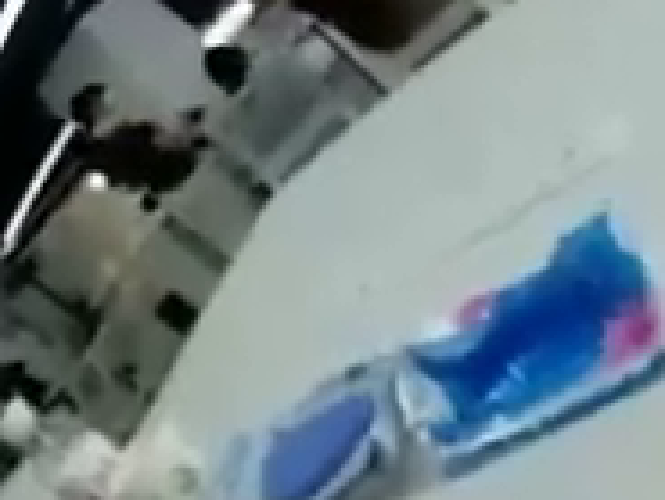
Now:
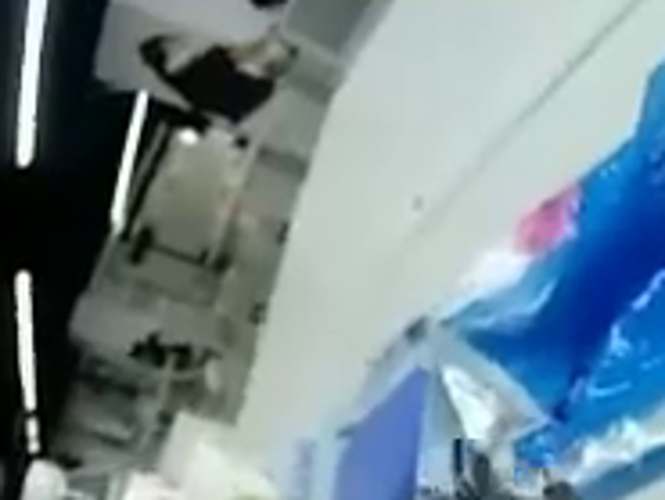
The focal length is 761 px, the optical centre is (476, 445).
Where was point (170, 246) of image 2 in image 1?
[49, 285]
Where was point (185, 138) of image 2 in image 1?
[94, 183]
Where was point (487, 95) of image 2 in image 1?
[435, 225]
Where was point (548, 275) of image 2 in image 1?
[471, 336]
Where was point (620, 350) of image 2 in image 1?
[506, 381]
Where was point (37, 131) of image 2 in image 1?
out of view
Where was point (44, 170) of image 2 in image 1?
out of view
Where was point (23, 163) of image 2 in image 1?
out of view
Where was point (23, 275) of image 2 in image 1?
out of view
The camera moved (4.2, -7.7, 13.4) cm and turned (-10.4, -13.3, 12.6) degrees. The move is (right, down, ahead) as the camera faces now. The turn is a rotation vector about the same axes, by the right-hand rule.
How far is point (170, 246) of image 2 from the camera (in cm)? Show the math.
Same point in image 1: (49, 285)
Lens distortion: too large to triangulate
Depth by eye ~ 494.0 cm
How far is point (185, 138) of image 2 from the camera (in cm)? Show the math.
Same point in image 1: (94, 183)
Lens distortion: too large to triangulate
Depth by eye ~ 463.6 cm
